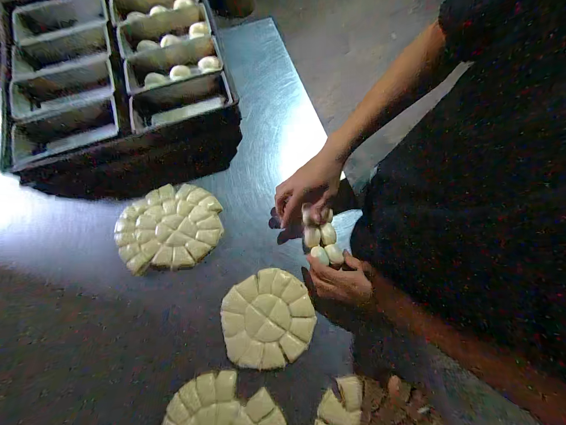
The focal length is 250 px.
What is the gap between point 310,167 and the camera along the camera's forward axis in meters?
0.512

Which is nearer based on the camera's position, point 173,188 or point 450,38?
point 450,38

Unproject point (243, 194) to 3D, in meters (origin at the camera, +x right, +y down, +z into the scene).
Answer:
(-0.087, -0.039, 0.551)

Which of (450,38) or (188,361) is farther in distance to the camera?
(188,361)

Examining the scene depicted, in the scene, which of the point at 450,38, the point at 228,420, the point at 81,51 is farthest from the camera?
the point at 81,51

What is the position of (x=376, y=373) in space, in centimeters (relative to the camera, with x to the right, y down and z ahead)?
(16.3, 28.1, 43.6)

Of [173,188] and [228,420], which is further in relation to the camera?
[173,188]

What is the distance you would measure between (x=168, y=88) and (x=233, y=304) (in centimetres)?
46.2

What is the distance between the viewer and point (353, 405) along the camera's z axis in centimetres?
42.4

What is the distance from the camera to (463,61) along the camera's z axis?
33.3 cm

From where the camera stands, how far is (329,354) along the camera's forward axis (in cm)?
45.0

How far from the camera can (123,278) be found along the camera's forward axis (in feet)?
1.587

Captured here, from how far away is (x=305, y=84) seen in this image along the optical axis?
664 mm

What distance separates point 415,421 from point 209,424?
0.334 m

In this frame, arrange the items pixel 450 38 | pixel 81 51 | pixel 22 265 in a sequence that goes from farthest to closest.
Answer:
1. pixel 81 51
2. pixel 22 265
3. pixel 450 38

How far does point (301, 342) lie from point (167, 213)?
0.367 meters

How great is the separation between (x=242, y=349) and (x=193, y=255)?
7.84 inches

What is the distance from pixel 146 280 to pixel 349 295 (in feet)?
1.259

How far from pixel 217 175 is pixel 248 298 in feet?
0.908

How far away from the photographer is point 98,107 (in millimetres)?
512

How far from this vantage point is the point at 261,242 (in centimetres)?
52.3

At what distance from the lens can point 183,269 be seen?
492 mm

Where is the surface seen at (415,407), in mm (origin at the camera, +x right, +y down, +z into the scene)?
(213, 314, 403)
